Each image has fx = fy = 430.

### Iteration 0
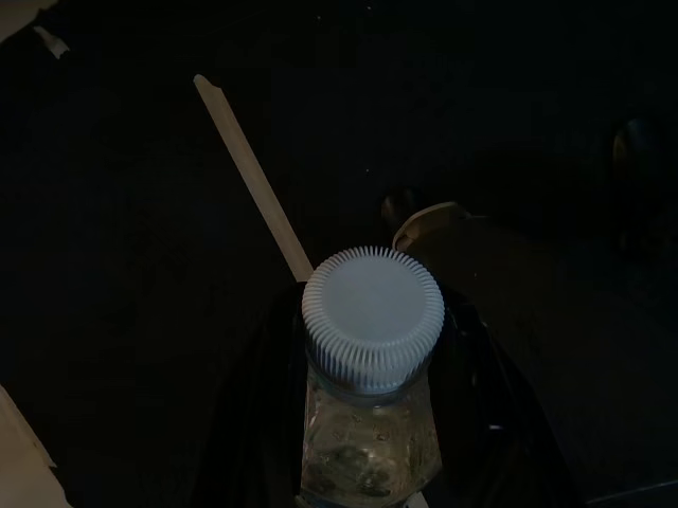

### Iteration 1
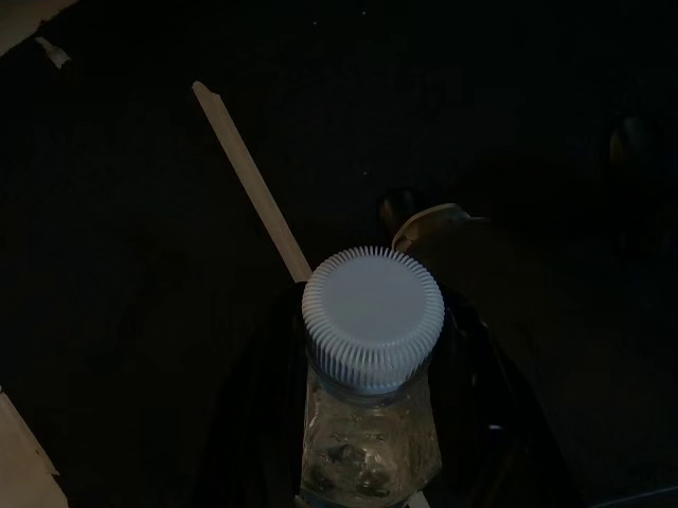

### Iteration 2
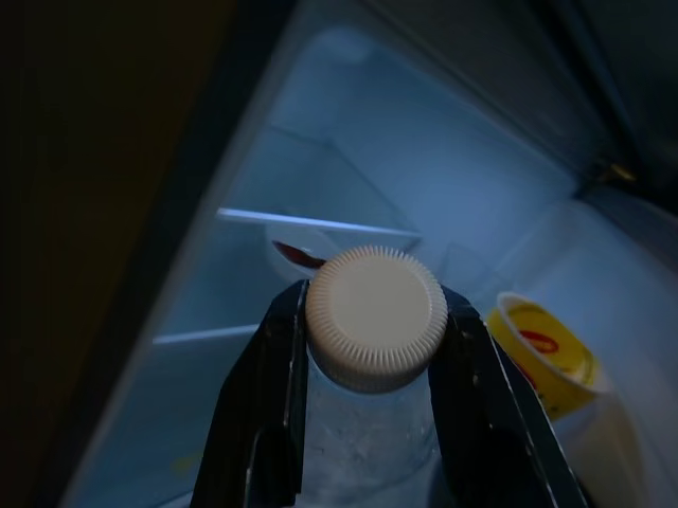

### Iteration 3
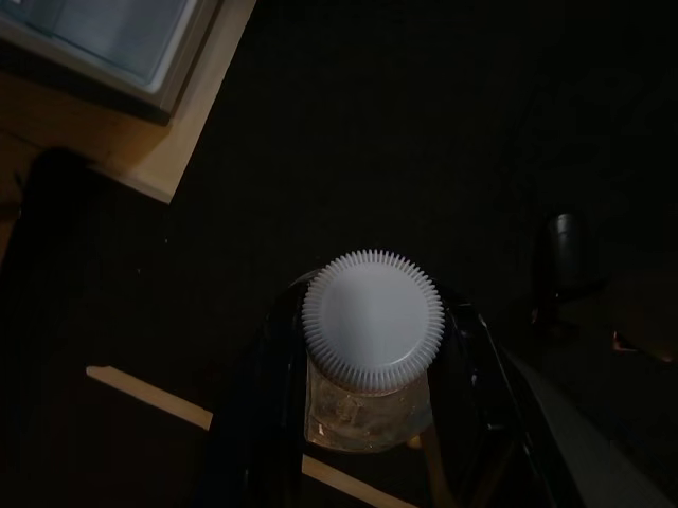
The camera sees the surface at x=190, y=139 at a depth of 60.0 cm.
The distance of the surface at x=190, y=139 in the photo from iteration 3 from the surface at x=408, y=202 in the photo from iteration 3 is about 31.9 cm.
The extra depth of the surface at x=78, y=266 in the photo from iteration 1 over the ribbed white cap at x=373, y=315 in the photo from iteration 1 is 54.8 cm.
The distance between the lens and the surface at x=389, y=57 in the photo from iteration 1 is 54.8 cm.
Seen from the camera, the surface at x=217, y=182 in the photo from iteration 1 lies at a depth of 58.2 cm.
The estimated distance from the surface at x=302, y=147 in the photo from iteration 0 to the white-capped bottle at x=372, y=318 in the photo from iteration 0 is 50.5 cm.
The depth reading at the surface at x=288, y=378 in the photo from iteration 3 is 7.6 cm.
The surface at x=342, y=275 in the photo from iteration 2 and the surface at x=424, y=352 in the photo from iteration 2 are 2.4 cm apart.
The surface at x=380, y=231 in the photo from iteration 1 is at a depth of 58.1 cm.
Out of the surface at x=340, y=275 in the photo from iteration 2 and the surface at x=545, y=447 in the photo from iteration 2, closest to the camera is the surface at x=545, y=447 in the photo from iteration 2.
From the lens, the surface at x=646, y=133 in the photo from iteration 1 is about 53.3 cm away.
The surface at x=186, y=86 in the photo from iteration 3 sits 58.9 cm from the camera.
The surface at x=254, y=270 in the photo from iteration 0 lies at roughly 59.2 cm from the camera.
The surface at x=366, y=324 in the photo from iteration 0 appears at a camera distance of 7.7 cm.
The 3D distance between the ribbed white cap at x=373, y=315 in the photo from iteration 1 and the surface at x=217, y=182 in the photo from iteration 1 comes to 54.4 cm.
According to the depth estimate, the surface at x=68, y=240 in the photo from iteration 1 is 62.1 cm from the camera.
